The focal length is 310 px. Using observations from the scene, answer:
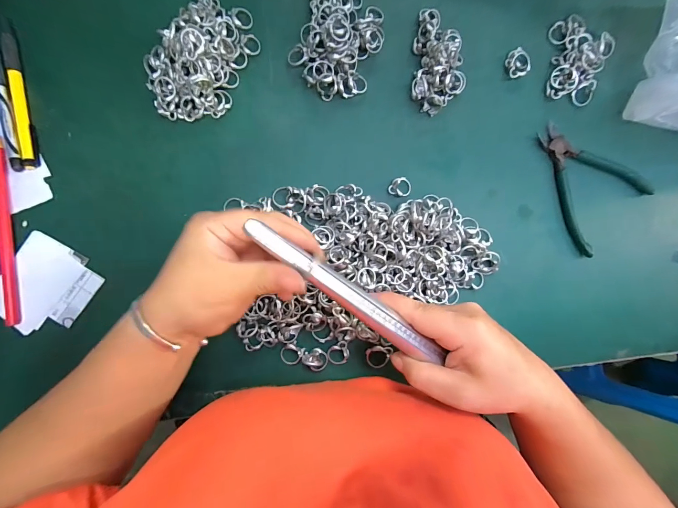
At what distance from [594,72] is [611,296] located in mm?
258

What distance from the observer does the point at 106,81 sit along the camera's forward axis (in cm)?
29.8

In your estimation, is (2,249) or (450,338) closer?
(450,338)

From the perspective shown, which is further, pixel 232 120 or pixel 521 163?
pixel 521 163

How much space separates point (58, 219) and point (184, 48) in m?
0.20

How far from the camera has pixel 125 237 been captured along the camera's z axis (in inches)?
11.66

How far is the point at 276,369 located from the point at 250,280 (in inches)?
6.10

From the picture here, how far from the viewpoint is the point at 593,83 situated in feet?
1.17

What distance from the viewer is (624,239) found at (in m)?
0.36

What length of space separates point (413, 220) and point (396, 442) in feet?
0.62

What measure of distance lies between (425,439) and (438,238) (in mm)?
187

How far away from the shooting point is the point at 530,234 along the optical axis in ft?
1.15

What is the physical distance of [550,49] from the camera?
1.205 feet

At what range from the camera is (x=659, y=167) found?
0.37 m

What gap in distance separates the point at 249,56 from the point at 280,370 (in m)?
0.32

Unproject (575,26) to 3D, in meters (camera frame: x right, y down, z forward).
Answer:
(0.276, -0.265, 0.363)

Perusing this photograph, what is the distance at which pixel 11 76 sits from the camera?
0.28 meters

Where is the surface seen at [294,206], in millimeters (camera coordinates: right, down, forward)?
(-46, -48, 317)

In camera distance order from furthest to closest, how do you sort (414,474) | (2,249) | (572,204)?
(572,204) > (2,249) > (414,474)

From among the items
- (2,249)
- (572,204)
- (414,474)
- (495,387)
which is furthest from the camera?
(572,204)

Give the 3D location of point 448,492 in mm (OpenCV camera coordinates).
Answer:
(61, 133, 174)

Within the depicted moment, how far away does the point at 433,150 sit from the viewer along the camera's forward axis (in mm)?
344

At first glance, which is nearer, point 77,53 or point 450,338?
point 450,338
